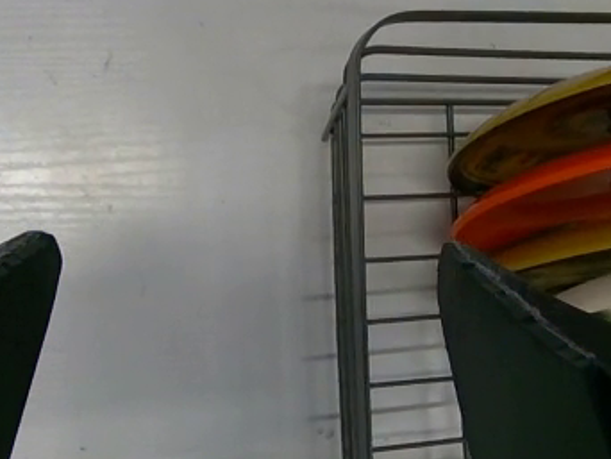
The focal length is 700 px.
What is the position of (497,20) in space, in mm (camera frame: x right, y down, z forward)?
(105, -114, 380)

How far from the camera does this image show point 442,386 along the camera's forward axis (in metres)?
0.367

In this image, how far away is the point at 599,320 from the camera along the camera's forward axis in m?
0.099

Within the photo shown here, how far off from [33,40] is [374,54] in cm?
17.0

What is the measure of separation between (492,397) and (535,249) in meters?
0.175

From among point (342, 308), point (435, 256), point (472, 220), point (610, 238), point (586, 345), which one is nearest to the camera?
point (586, 345)

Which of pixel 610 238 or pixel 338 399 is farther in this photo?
pixel 338 399

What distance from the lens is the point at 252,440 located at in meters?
0.349

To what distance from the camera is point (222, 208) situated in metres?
0.344

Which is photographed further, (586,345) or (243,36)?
(243,36)

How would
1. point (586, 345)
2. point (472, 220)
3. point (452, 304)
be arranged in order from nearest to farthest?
point (586, 345), point (452, 304), point (472, 220)

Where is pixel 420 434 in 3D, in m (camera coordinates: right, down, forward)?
(0.059, 0.105, 0.372)

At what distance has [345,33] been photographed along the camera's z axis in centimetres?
35.9

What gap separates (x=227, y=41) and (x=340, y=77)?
0.198 feet

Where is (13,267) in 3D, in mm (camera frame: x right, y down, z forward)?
(-54, 7, 127)

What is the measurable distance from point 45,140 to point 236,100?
9.3 cm

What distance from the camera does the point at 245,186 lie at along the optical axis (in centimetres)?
34.7

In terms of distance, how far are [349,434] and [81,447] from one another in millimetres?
126

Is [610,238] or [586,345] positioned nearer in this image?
[586,345]

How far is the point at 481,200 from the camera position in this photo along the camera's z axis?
0.949ft

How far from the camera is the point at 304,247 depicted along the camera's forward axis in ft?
1.163

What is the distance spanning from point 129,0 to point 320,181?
5.11 inches

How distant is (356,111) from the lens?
24.7 cm
